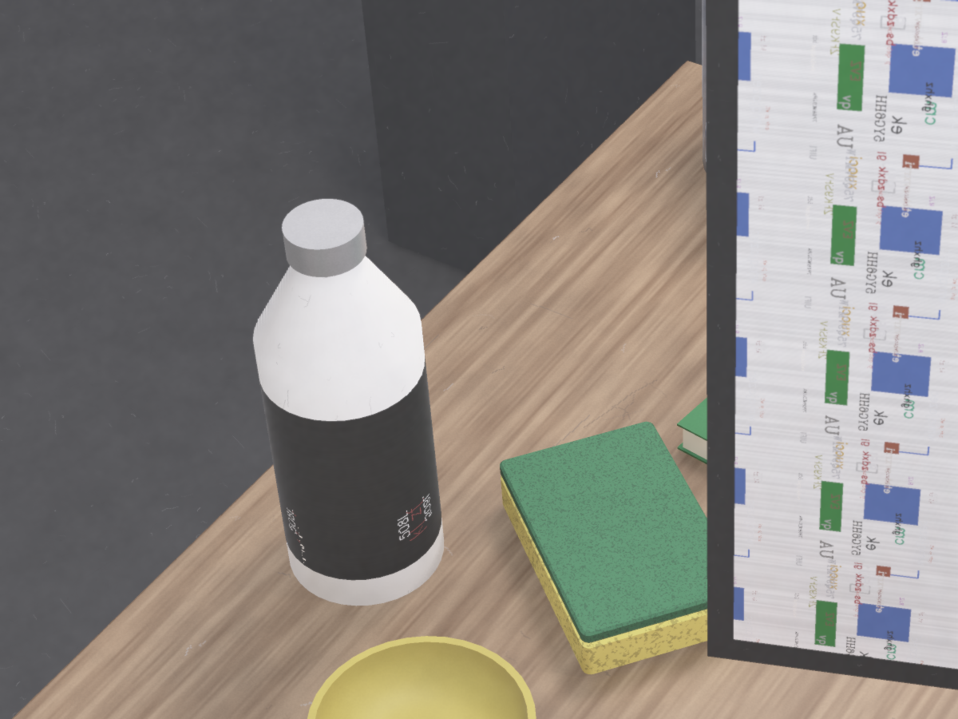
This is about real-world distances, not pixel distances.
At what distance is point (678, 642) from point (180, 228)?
163.3cm

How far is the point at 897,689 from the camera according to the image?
36.32 inches

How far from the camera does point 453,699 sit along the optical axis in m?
0.926

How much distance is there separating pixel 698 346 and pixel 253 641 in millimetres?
251

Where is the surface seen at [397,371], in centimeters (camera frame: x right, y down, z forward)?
(-3.1, 0.5, 90.3)

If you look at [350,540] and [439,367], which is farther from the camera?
[439,367]

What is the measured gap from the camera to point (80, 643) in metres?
2.078

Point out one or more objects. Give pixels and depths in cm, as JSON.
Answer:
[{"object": "sponge", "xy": [613, 544], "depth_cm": 95.5}]

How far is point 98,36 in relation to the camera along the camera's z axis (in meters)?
2.790

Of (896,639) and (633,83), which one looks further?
(633,83)

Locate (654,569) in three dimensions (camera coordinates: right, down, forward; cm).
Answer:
(6.8, 8.2, 94.3)

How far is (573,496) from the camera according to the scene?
3.203 feet

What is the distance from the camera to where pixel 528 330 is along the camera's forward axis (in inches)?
43.07

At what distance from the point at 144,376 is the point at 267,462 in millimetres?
182

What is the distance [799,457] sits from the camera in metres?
0.749

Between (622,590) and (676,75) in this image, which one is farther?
(676,75)

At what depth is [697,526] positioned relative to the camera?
3.148 feet

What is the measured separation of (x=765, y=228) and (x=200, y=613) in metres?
0.371
